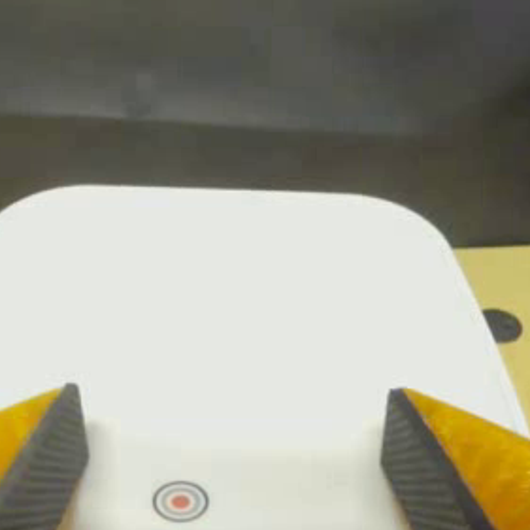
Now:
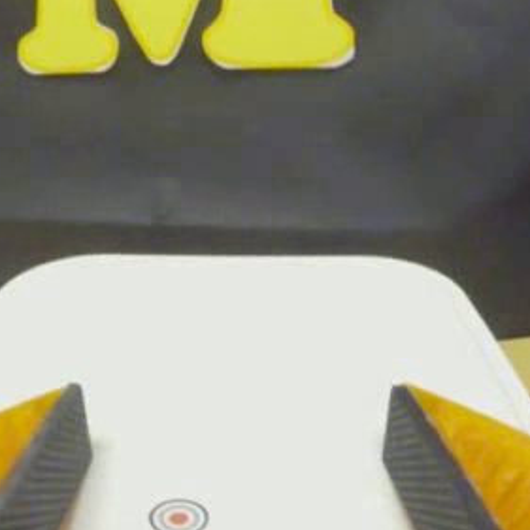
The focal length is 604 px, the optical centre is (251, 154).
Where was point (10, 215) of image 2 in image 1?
out of view
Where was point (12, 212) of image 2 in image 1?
out of view
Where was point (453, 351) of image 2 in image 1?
[437, 305]
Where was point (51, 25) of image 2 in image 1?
out of view
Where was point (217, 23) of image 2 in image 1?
out of view
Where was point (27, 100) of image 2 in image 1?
out of view
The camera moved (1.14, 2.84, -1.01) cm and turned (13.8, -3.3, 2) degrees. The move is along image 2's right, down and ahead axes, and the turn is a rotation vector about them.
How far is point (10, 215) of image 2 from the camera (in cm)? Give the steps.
In image 1: out of view, so can't triangulate
Depth ≈ 63.5 cm
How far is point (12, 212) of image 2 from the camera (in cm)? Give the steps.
In image 1: out of view, so can't triangulate
Depth ≈ 63.4 cm
